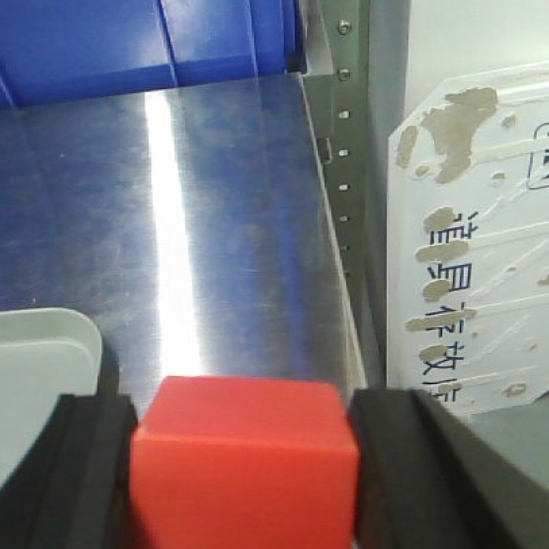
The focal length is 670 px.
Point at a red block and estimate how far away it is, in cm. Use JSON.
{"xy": [244, 448], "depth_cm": 9.7}
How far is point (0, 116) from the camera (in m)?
0.538
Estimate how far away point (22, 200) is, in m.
0.457
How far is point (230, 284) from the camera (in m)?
0.377
